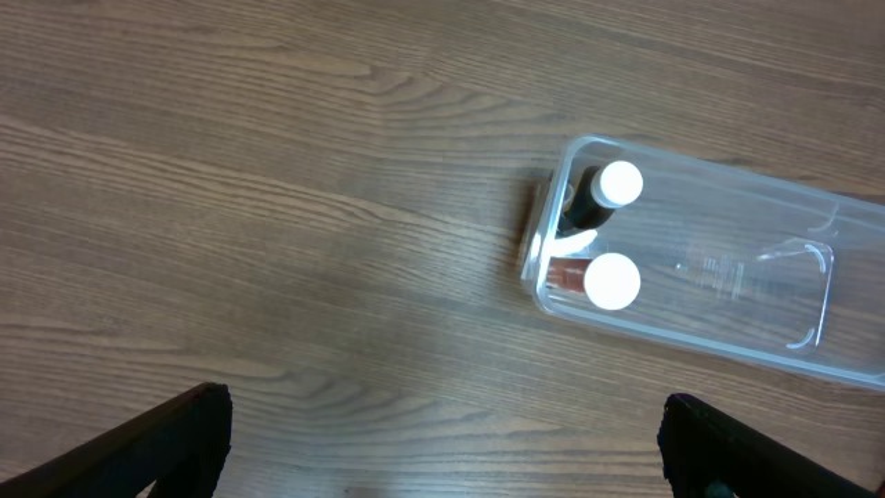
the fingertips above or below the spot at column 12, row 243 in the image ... Below.
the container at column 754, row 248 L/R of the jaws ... Right.
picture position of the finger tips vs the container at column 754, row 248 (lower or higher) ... Lower.
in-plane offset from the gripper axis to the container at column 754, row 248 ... Right 30 cm, down 11 cm.
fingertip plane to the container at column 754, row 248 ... 31 cm.
